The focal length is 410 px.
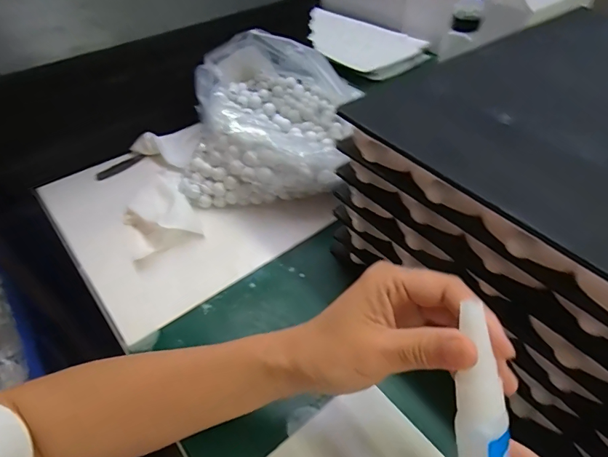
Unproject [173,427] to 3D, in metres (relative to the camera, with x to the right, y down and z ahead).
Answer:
(-0.090, 0.138, 0.287)

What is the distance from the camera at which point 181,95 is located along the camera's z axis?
0.573 metres

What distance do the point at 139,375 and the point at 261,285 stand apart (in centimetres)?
15.5

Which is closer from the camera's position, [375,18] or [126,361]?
[126,361]

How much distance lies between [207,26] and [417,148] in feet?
1.274

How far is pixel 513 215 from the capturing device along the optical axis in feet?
0.766

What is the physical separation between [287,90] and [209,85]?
0.360 feet

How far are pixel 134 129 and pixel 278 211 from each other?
0.265 m

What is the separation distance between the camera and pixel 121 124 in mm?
580

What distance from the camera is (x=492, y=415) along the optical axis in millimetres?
196

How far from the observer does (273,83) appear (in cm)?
59.4

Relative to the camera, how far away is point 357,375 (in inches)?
8.83

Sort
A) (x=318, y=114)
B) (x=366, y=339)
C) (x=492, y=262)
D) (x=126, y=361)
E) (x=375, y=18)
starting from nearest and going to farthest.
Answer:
(x=366, y=339) < (x=492, y=262) < (x=126, y=361) < (x=318, y=114) < (x=375, y=18)

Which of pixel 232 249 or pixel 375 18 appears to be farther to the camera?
pixel 375 18

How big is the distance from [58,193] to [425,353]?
506mm

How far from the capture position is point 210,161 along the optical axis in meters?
0.470

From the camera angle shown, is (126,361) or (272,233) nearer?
(126,361)

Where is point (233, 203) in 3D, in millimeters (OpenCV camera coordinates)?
(-81, -29, 476)

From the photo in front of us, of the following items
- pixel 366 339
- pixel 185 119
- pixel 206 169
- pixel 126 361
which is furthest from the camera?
pixel 185 119

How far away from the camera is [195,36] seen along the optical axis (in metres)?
0.524

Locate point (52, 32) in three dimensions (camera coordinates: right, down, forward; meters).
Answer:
(-0.333, -0.260, 0.550)

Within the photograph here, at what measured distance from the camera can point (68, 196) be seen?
537 mm

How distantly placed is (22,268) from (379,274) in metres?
0.836
